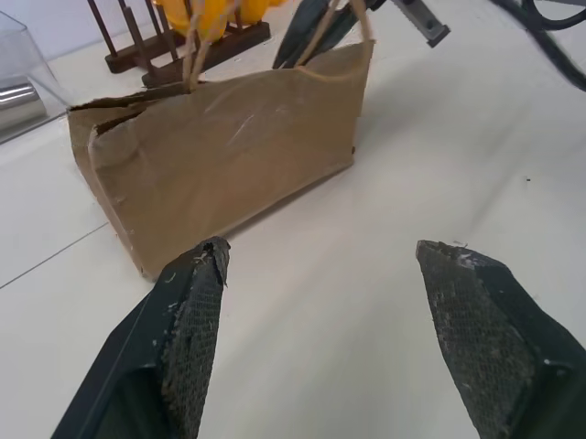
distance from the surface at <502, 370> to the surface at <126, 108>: 194 millimeters.
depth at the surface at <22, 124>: 407 millimeters.
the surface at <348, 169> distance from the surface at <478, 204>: 107 millimeters.
